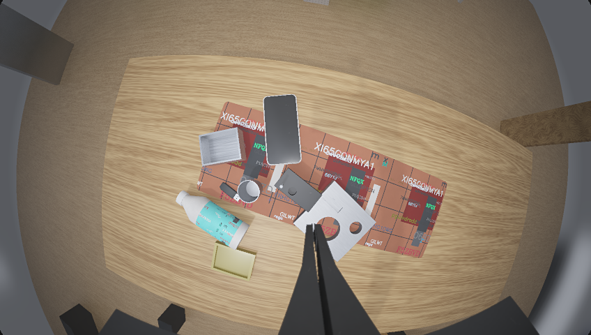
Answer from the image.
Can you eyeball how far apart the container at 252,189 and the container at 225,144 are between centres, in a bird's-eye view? 10.1 cm
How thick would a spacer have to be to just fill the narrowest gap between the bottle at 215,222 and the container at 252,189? 4.5 cm
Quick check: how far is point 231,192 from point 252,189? 4.4 cm
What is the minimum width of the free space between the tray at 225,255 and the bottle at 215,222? 1.2 cm
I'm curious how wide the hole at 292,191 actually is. 1.5 cm
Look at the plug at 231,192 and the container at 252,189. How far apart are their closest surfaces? 1.5 cm
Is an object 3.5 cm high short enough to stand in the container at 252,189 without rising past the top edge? yep
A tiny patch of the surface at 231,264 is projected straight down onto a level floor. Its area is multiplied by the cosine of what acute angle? 0°
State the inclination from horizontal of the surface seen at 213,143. 0°
